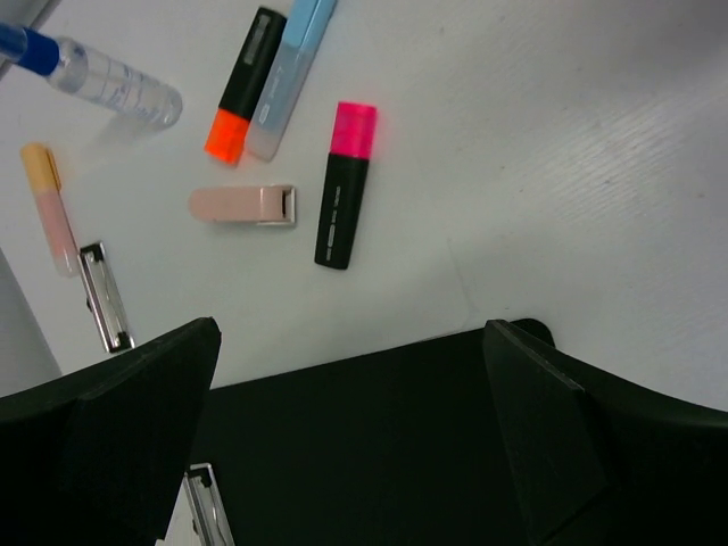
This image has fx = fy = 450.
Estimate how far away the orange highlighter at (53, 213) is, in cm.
38.5
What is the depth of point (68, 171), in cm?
38.5
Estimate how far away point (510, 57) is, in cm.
25.0
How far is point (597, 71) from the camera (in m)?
0.236
